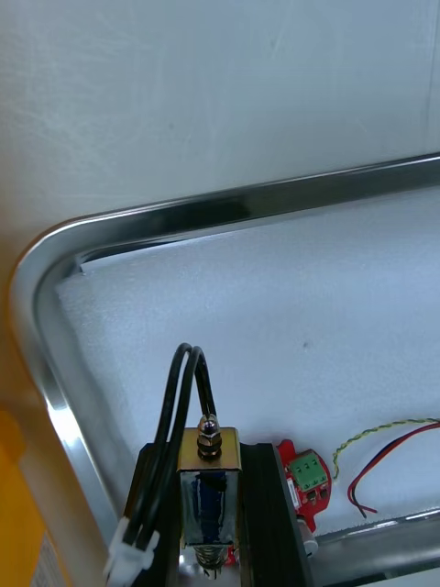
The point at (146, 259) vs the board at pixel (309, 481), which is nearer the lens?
point at (146, 259)

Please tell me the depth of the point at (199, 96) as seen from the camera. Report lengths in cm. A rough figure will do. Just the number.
14

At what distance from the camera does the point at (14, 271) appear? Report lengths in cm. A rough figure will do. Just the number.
13

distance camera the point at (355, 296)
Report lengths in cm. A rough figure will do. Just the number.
18

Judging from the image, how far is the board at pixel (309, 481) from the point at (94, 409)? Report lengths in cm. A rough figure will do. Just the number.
13

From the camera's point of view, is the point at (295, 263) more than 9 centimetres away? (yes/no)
yes

